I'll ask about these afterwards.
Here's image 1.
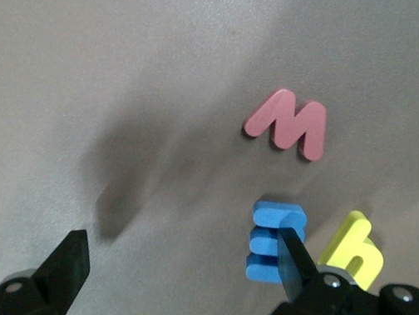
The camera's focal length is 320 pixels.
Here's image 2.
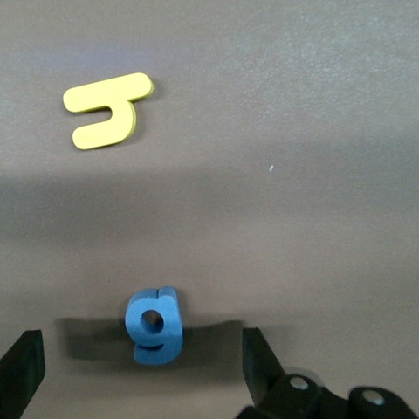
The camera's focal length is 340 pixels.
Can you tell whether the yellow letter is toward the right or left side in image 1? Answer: Right
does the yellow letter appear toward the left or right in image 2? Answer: Left
